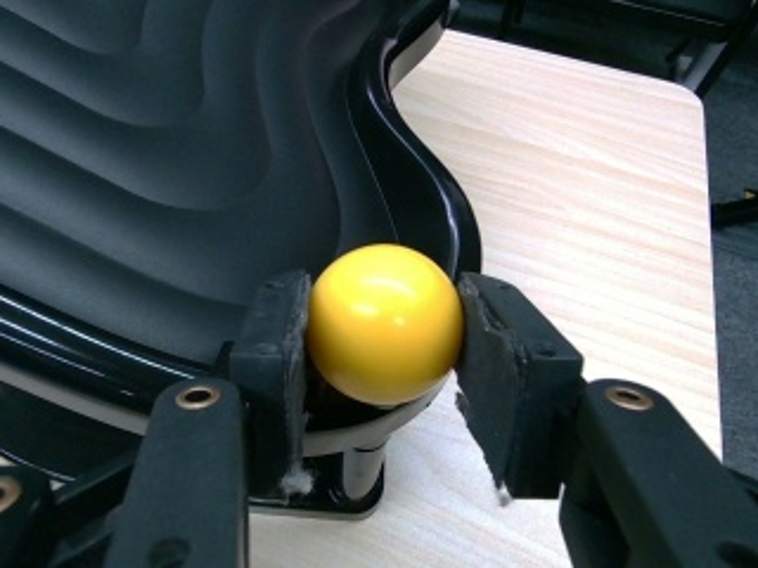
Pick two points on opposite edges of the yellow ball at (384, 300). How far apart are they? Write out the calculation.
Physical span ≈ 3.0 cm
Endpoints: (384, 244), (384, 405)
Apparent span = 405 − 244 = 161 px
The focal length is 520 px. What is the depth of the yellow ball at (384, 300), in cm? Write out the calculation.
Depth = focal length × physical span ÷ apparent span = 520 × 3.0 ÷ 161 = 9.7 cm
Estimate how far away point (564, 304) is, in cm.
27.2
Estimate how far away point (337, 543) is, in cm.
20.1
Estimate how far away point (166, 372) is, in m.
0.097
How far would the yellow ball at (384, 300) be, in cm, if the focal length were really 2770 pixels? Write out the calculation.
Depth = focal length × physical span ÷ apparent span = 2770 × 3.0 ÷ 161 = 51.6 cm
